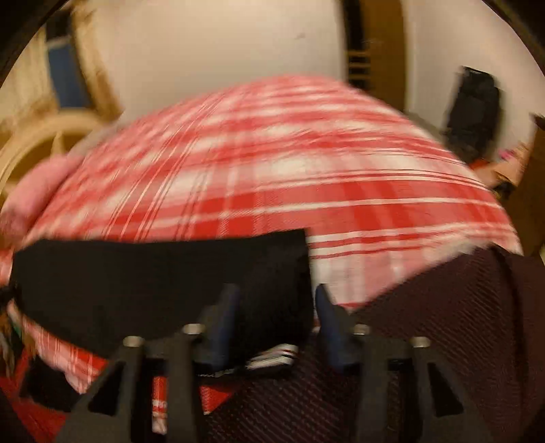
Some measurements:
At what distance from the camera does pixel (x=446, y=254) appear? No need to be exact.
0.17 metres
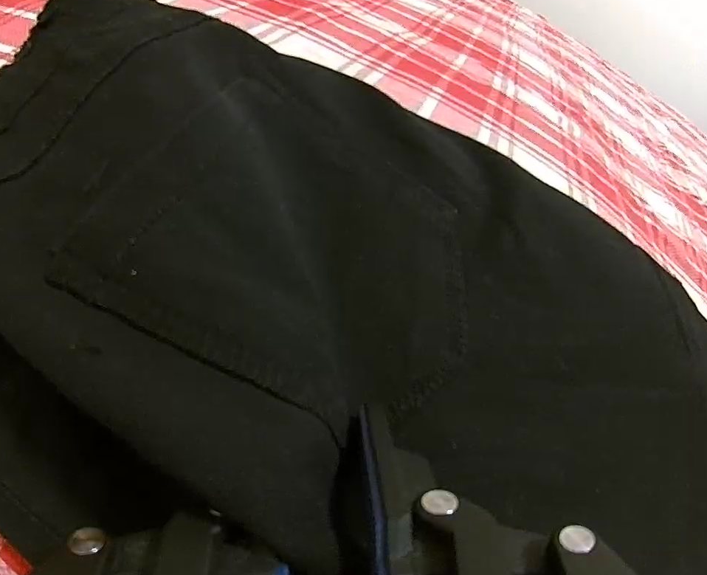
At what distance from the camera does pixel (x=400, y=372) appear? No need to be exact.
0.12 metres
